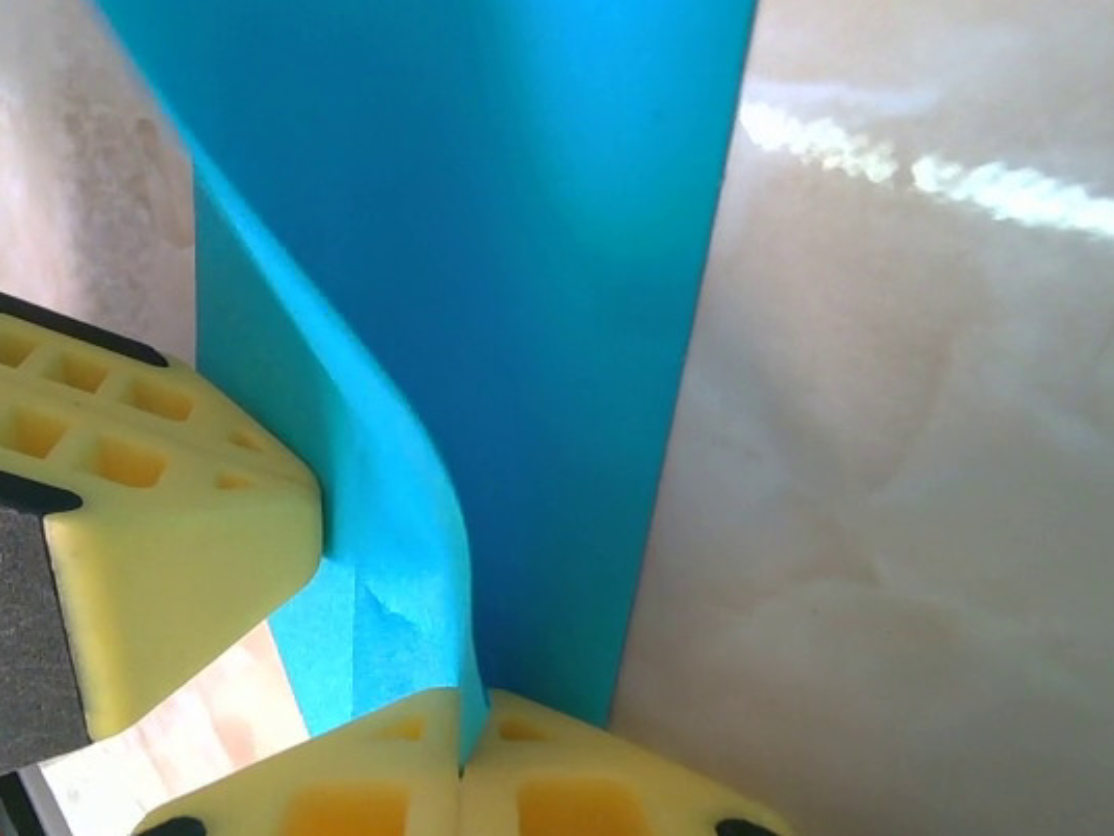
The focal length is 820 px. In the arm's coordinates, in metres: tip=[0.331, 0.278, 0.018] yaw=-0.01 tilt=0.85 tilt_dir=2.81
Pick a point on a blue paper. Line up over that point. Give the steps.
Blue paper: pixel (467, 117)
Going straight down, the gripper lands at: (508, 707)
Error right in the picture ≈ -0.005 m
Error up in the picture ≈ 0.068 m
Picture right, in the arm's axes = (cos(yaw), sin(yaw)) = (cos(-0.01), sin(-0.01)) = (1.000, -0.010)
Picture up, in the arm's axes = (-sin(yaw), cos(yaw)) = (0.010, 1.000)
Move = error right × picture right + error up × picture up = -0.005 × (1.000, -0.010) + 0.068 × (0.010, 1.000) = (-0.004, 0.068) m
Goal = tip + move = (0.331, 0.278) + (-0.004, 0.068) = (0.327, 0.346) m
Length of the move = √((-0.004)² + 0.068²) = 0.068 m
Lined up to begin with (within 0.02 m)? 0.068 ≥ 0.02, so no
